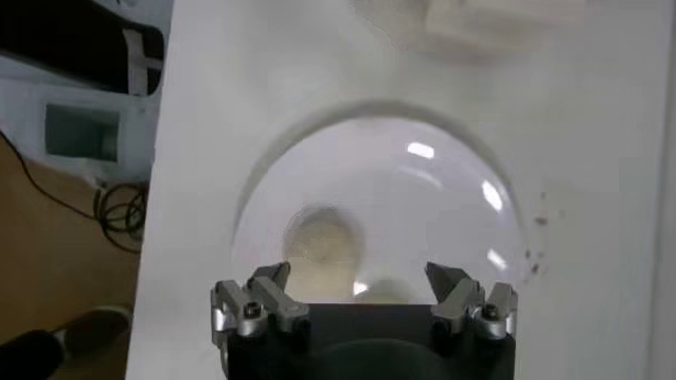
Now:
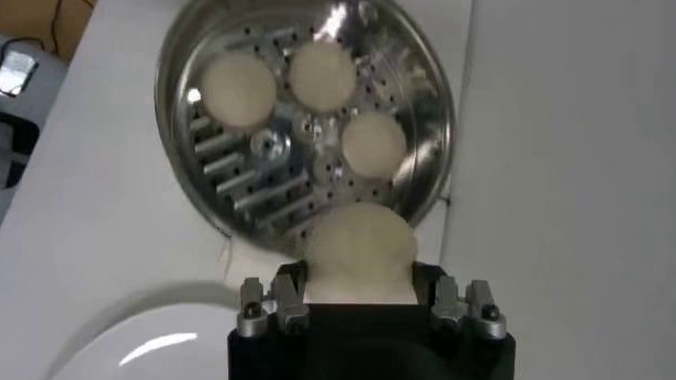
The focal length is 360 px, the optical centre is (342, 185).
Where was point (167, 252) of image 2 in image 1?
[333, 75]
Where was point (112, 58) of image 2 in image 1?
out of view
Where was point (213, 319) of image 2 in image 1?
[398, 144]
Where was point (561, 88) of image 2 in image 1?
out of view
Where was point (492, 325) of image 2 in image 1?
on the gripper
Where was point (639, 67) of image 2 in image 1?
out of view
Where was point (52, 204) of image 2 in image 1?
[207, 33]
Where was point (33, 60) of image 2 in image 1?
out of view
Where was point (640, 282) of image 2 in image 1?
out of view
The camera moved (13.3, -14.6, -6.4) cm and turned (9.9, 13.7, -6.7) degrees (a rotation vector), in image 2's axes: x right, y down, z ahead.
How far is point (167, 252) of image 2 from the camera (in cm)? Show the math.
In image 1: (333, 75)
Lens distortion: small
With the camera's turn undone = (333, 75) rotated by (-9.9, -13.7, 6.7) degrees = (256, 133)
Shift in y = 133 − 252 = -119 px
Pixels from centre = 133 − 185 = -52 px
Depth = (focal length × move down − pixels from centre × move ahead) ÷ shift = (360 × (-14.6) − (-52) × (-6.4)) ÷ (-119) = (-5256 − 332.8) ÷ (-119) = -5588.8 ÷ (-119) = 47.0 cm
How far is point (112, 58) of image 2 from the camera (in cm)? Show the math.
In image 1: out of view, so can't triangulate
Depth by eye ≈ 48.9 cm
